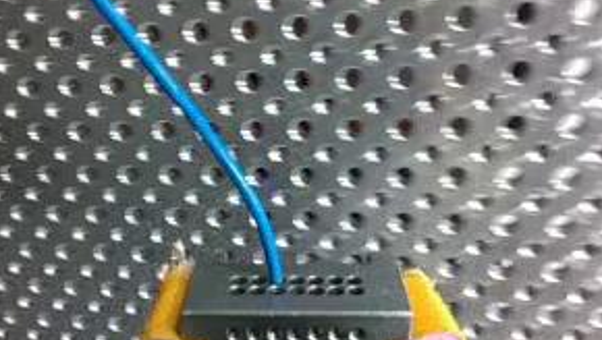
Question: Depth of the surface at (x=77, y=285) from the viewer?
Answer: Close to 31.0 cm.

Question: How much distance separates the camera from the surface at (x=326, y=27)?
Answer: 23.7 cm or so.

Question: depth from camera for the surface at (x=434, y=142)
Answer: Roughly 24.3 cm.

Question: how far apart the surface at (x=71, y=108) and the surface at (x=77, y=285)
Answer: roughly 9.4 cm

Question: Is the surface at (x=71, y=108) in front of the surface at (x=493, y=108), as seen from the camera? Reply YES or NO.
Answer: NO

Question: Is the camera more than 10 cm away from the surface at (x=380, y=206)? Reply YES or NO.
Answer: YES

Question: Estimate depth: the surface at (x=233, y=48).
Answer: Roughly 24.7 cm from the viewpoint.

